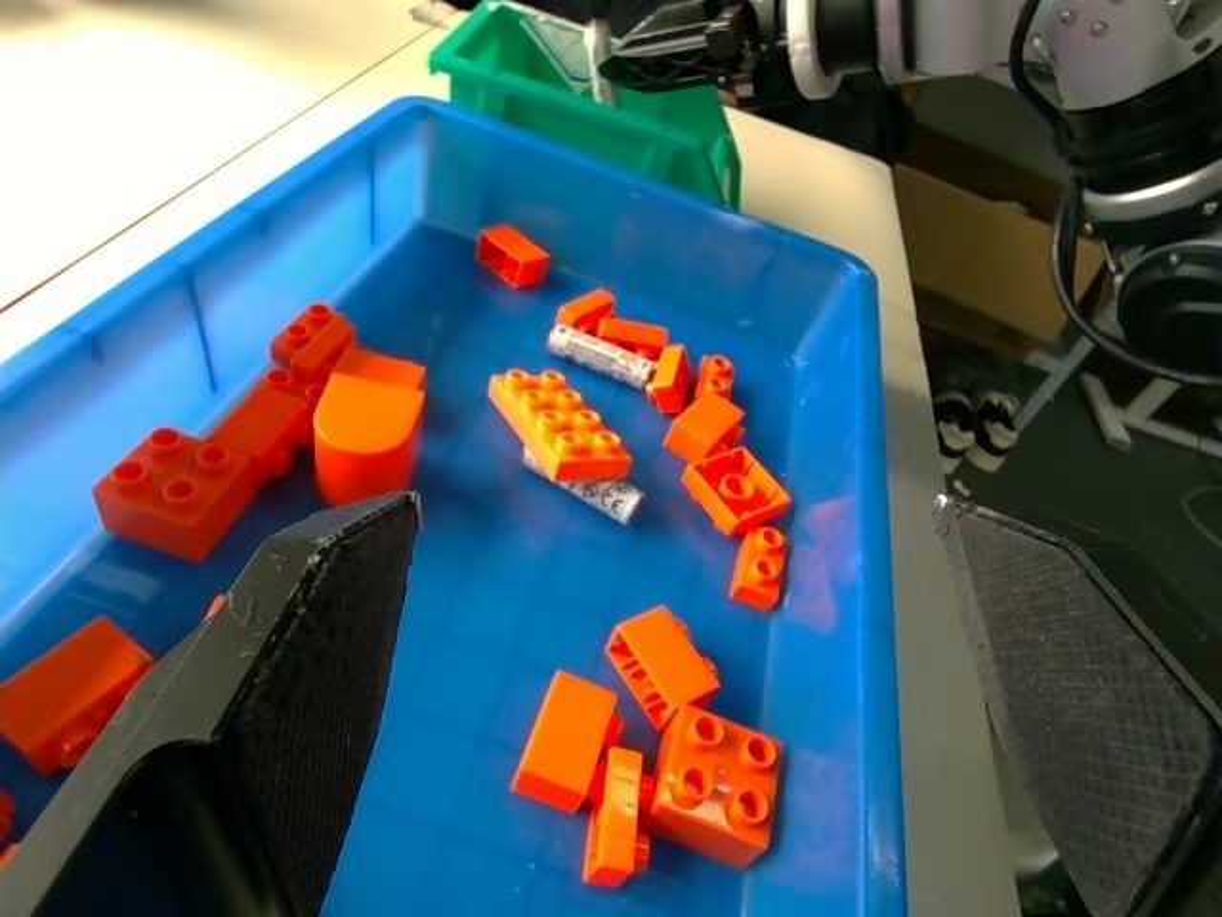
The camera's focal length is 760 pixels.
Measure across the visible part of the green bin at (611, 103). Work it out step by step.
Physical size ~ 17.3 cm
Endpoints: (445, 40), (736, 151)
Size in the image = sqrt((736 - 445)**2 + (151 - 40)**2) = 311 px
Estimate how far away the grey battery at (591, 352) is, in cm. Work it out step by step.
Physical size ~ 4.5 cm
Endpoints: (551, 336), (652, 377)
Size in the image = sqrt((652 - 551)**2 + (377 - 336)**2) = 109 px
Distance from the camera = focal length * physical size / size in the image = 760 * 4.5 / 109 = 31.4 cm
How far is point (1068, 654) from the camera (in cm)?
7.2
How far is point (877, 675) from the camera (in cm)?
18.7
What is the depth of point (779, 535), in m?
0.267
